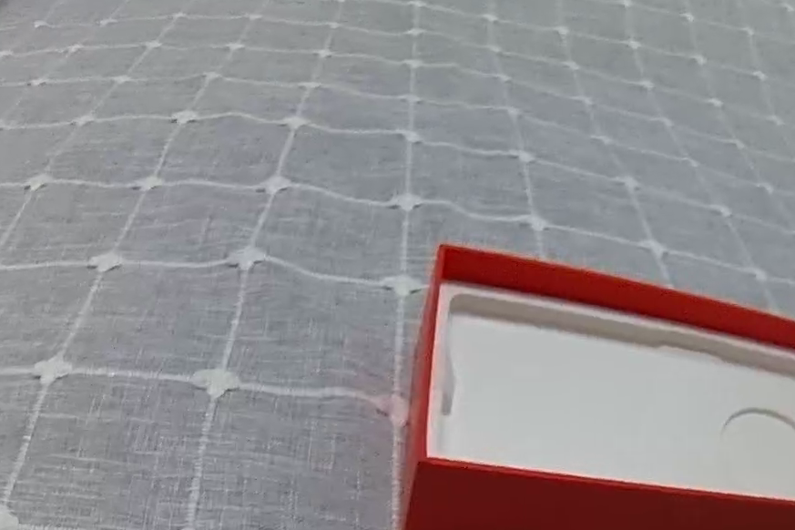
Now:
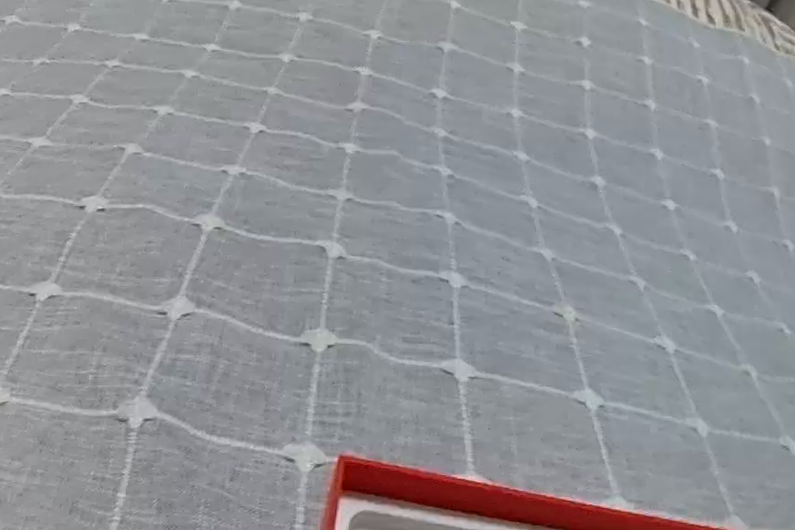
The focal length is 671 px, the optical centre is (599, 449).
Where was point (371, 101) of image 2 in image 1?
[427, 27]
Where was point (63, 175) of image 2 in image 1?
[151, 100]
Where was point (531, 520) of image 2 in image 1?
[608, 302]
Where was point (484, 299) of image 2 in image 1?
[551, 171]
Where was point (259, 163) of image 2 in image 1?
[332, 79]
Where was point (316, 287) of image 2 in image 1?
[399, 164]
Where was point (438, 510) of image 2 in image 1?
[526, 294]
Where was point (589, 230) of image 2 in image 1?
[642, 122]
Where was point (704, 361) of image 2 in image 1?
[758, 225]
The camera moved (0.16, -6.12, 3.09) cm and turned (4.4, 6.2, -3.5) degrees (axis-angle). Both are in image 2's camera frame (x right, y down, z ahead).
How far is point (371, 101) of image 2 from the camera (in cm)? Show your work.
Same point in image 1: (427, 27)
Lens distortion: too large to triangulate
Depth ≈ 47.0 cm
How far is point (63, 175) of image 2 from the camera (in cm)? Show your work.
Same point in image 1: (151, 100)
Lens distortion: too large to triangulate
Depth ≈ 27.1 cm
